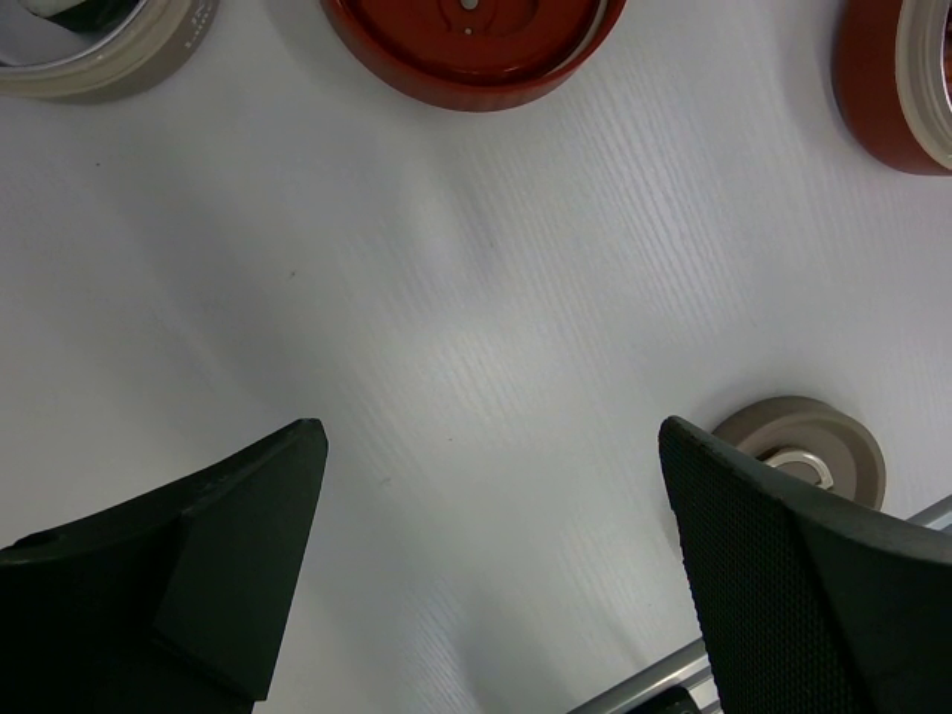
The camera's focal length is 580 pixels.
How far is the round beige lunch box lid located at (798, 435) from where the picture was taken? A rough figure will do.
12 inches.
Is the round beige lunch box lid located at (798, 435) located on the left relative to the gripper in this image? Answer yes or no.
No.
